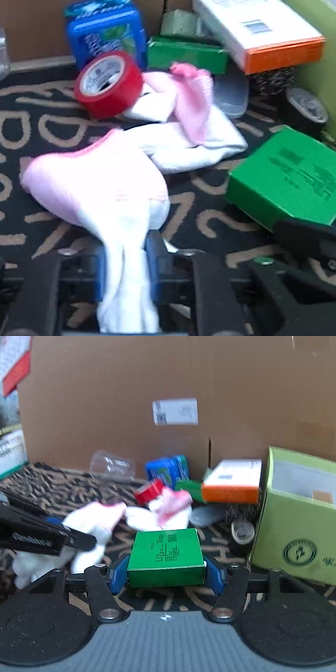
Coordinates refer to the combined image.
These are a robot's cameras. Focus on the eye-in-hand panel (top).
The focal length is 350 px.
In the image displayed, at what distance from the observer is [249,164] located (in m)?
0.181

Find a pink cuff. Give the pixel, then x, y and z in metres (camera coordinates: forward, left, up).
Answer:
[104, 185], at (0.154, 0.028, -0.008)

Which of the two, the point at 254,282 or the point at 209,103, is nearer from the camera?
the point at 254,282

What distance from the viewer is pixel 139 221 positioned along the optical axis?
0.141 metres

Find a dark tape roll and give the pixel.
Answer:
(308, 106)

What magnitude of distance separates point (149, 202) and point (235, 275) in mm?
68

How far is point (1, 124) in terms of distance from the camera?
215 mm

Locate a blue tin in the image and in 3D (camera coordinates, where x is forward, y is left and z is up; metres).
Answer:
(106,31), at (0.226, 0.041, 0.095)

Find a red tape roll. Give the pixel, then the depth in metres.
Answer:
(108, 83), 0.223 metres

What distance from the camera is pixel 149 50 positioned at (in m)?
0.245

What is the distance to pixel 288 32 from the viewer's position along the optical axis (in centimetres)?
22.0

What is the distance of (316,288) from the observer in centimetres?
8.0

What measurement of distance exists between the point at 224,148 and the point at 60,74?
143mm

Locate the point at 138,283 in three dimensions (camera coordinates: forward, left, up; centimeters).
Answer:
(11.9, 1.0, -4.1)

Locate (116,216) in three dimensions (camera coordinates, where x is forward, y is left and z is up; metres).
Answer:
(0.142, 0.021, -0.020)

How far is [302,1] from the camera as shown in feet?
0.786

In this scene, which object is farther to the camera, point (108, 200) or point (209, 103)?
point (209, 103)

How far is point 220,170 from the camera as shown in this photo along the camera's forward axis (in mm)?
214

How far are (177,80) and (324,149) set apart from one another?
0.351 feet

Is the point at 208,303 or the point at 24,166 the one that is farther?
the point at 24,166

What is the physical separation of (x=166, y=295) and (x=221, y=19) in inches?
7.94
